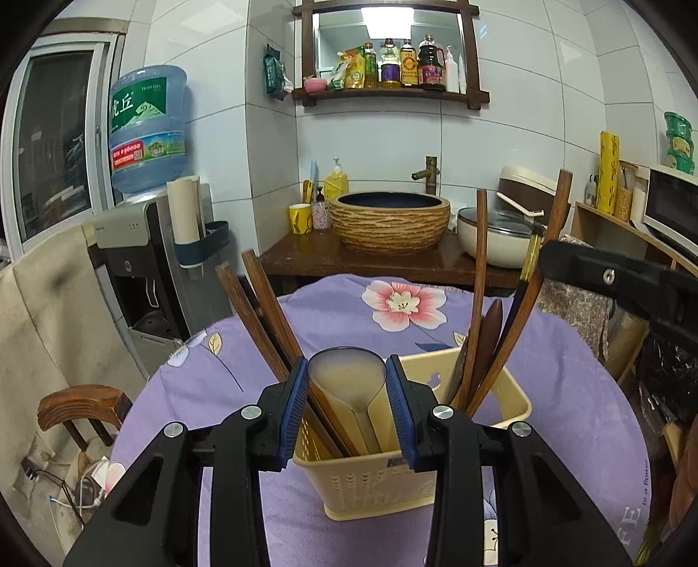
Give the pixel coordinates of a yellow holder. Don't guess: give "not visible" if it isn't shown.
(502, 388)
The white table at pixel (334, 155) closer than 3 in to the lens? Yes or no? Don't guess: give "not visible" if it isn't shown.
not visible
